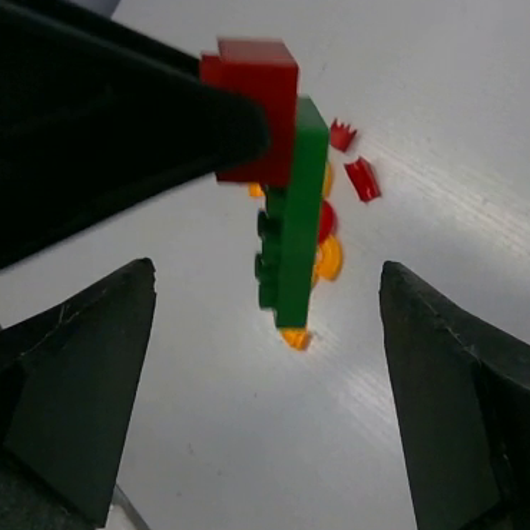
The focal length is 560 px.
**How far forward, along the gripper's axis, is the green lego located at [288, 222] from the tips of the jaws?**
The green lego located at [288, 222] is 0.016 m ahead.

**Am I, at my fingertips, closer than 0.5 m to the red lego located at [361, 172]? True or false?**
True.

**Which direction and how far sideways to align the fingertips with the green lego located at [288, 222]?**
0.006 m to the right, roughly.

